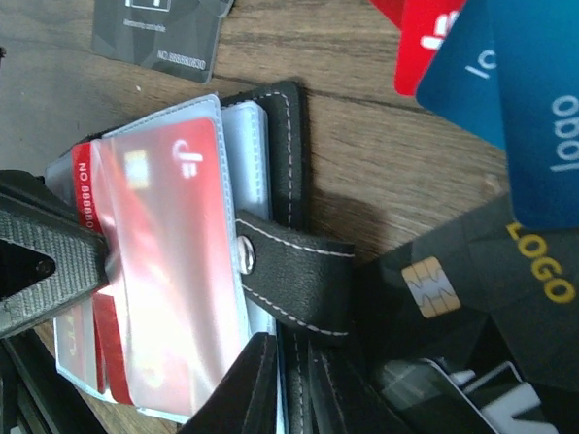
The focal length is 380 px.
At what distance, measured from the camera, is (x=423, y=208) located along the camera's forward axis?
78 millimetres

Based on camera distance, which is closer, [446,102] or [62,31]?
[446,102]

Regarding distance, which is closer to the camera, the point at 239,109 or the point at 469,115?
the point at 469,115

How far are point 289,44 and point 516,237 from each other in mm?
69

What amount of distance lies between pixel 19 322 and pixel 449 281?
126 millimetres

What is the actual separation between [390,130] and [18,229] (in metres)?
0.111

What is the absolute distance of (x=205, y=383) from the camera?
0.328 ft

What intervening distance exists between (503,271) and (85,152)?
11.8 cm

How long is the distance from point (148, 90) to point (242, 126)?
2.55 inches

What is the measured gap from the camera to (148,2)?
13.4 centimetres

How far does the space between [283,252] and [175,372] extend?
0.170ft

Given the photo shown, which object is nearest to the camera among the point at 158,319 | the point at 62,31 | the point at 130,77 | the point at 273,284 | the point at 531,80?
the point at 531,80

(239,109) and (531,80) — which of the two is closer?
(531,80)

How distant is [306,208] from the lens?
0.311 feet

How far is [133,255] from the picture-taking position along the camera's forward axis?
111 mm

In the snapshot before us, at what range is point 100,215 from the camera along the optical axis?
0.385 feet

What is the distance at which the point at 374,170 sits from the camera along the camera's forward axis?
0.277ft

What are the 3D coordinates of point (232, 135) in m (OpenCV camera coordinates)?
(-0.015, -0.021, 0.097)

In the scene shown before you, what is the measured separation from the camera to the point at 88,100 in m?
0.171

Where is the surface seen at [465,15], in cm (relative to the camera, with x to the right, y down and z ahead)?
(3.2, -3.7, 6.8)

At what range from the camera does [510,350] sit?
0.070 meters

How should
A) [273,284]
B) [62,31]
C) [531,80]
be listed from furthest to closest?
1. [62,31]
2. [273,284]
3. [531,80]

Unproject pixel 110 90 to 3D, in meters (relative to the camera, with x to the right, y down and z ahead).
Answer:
(-0.076, -0.053, 0.158)
